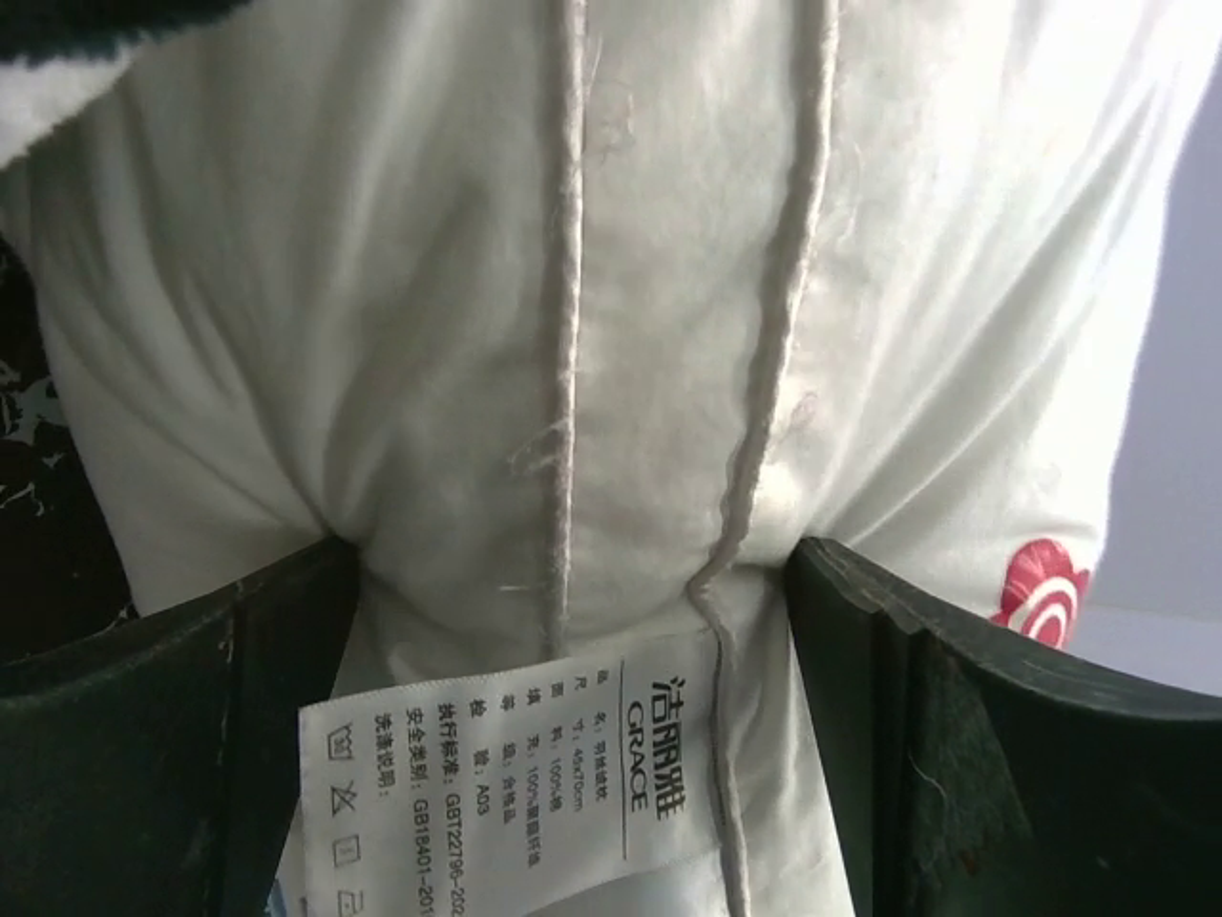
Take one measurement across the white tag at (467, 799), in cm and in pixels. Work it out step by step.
Actual span ≈ 7.3 cm
Opposite edges: (303, 830), (711, 754)
Span in pixels = √((711 - 303)² + (830 - 754)²) = 415 px
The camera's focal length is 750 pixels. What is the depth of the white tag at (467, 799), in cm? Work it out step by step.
Distance from the camera = focal length · actual span / span in pixels = 750 · 7.3 / 415 = 13.2 cm
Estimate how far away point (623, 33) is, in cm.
10.3
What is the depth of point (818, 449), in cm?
14.0
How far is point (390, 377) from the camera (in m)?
0.121
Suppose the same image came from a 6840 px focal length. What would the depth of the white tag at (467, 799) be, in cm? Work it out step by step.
Distance from the camera = focal length · actual span / span in pixels = 6840 · 7.3 / 415 = 120.3 cm
